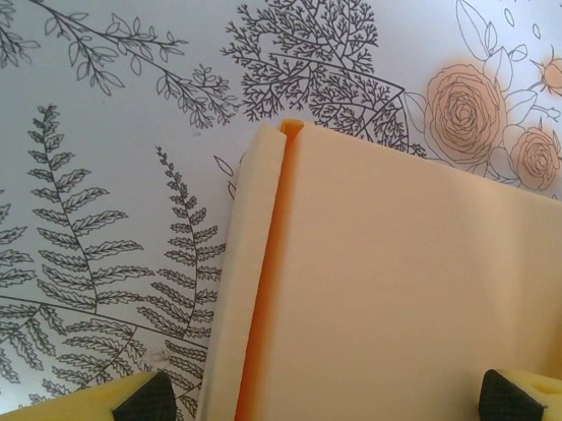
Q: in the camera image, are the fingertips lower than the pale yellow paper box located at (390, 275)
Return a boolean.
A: true
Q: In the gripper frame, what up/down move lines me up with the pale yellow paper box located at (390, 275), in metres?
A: up: 0.024
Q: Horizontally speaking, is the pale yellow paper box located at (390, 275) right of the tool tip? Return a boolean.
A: true
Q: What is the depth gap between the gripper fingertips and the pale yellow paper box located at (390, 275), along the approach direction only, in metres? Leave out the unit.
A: 0.012
